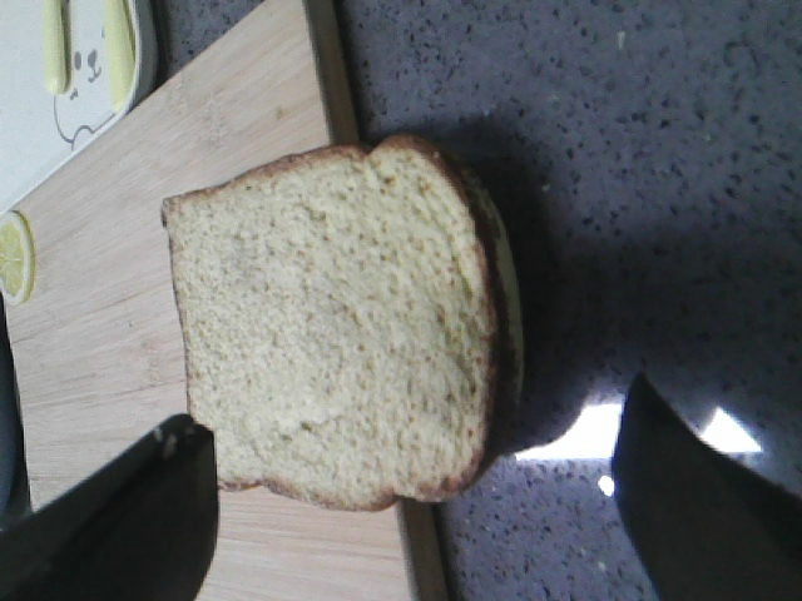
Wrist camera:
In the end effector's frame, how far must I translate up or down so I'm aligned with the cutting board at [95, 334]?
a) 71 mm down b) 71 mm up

a

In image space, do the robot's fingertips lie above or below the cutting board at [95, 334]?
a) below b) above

a

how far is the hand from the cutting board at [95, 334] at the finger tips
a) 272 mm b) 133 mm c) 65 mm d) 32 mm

a

